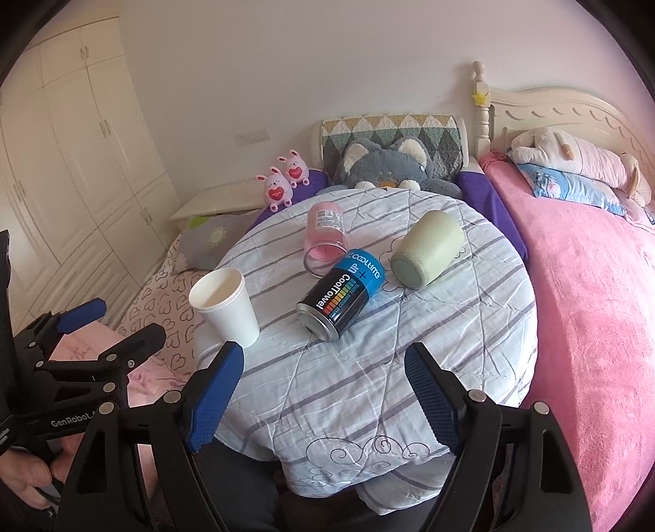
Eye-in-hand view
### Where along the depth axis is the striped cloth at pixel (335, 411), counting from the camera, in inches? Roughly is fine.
9 inches

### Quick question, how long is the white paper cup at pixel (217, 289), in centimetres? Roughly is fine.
11 centimetres

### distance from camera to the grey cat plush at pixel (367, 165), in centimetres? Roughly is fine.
98 centimetres

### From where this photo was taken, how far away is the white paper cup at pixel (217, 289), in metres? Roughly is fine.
0.31 metres

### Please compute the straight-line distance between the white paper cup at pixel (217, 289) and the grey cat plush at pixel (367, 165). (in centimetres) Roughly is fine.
90 centimetres

